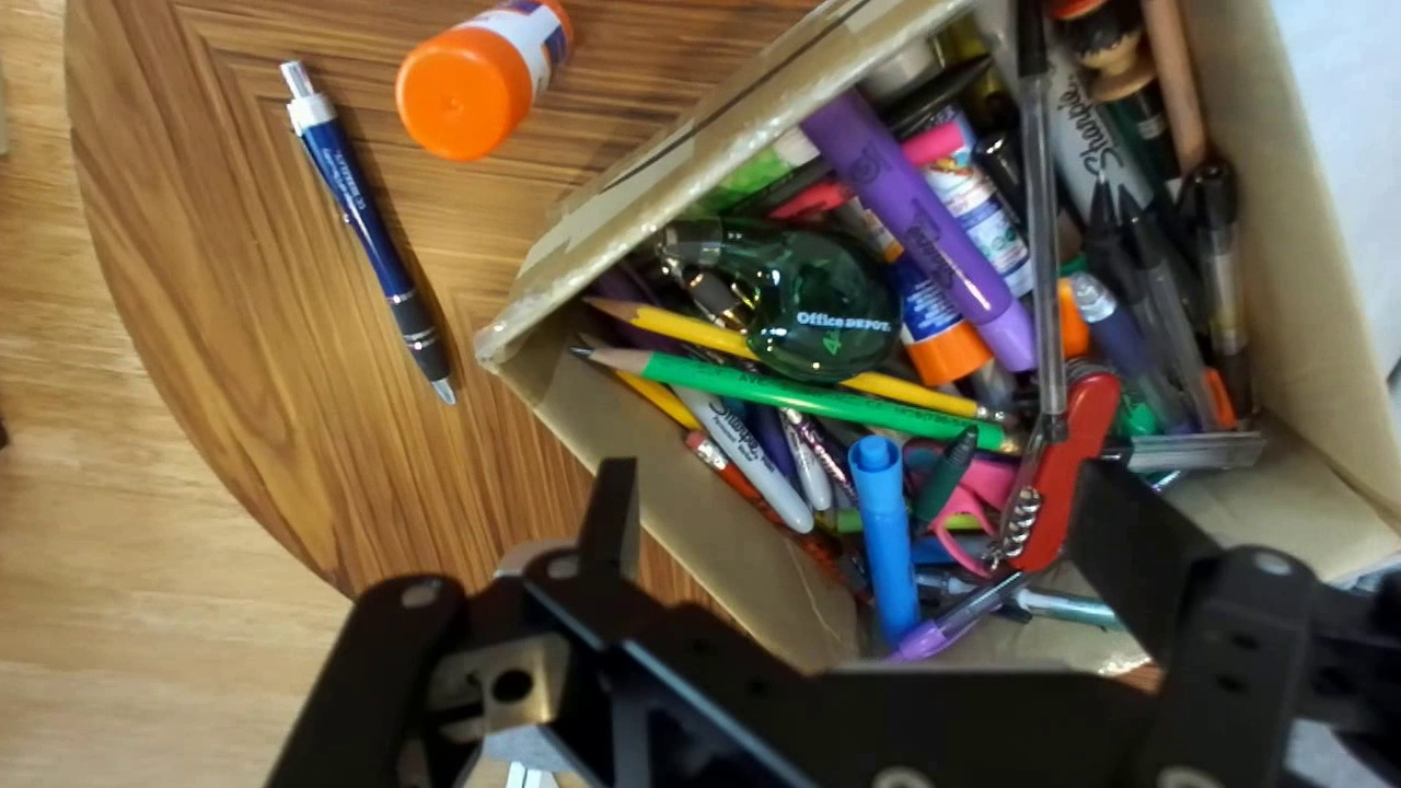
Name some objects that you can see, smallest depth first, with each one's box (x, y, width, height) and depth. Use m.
1. orange glue stick: [395, 0, 179, 161], 0.184 m
2. purple highlighter: [801, 90, 236, 282], 0.223 m
3. black pen: [1018, 0, 51, 443], 0.227 m
4. black pen: [1184, 161, 73, 267], 0.230 m
5. green correction tape dispenser: [652, 218, 249, 165], 0.249 m
6. yellow pencil: [583, 298, 432, 127], 0.251 m
7. green pencil: [571, 348, 451, 106], 0.256 m
8. black pen: [1120, 187, 99, 245], 0.270 m
9. blue pen: [280, 61, 175, 344], 0.276 m
10. blue marker: [848, 436, 73, 210], 0.276 m
11. yellow pencil: [580, 335, 124, 96], 0.280 m
12. cardboard box: [475, 0, 926, 670], 0.282 m

